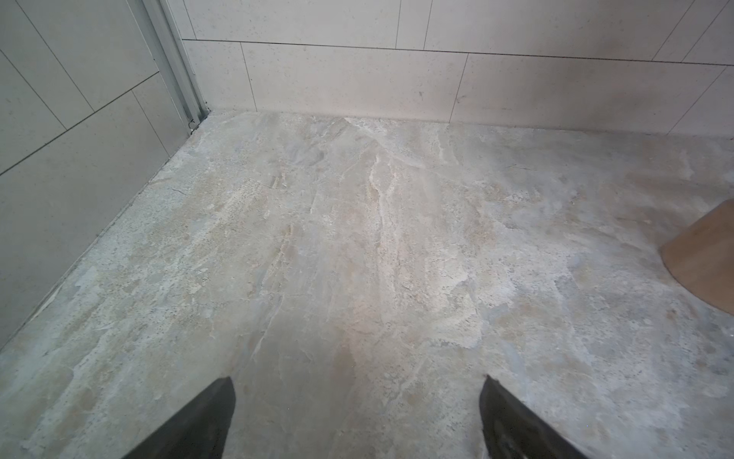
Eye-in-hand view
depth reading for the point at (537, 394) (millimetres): 153
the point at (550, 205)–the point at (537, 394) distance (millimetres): 182
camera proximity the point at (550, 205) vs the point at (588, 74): point at (550, 205)
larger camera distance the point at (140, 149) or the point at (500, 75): point at (500, 75)
